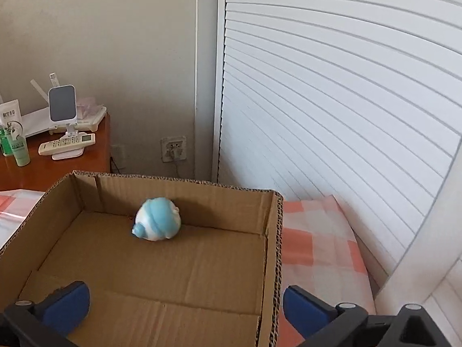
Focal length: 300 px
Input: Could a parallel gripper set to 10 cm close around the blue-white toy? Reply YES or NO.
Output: YES
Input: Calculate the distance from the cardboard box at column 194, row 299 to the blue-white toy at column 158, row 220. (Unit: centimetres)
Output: 8.5 cm
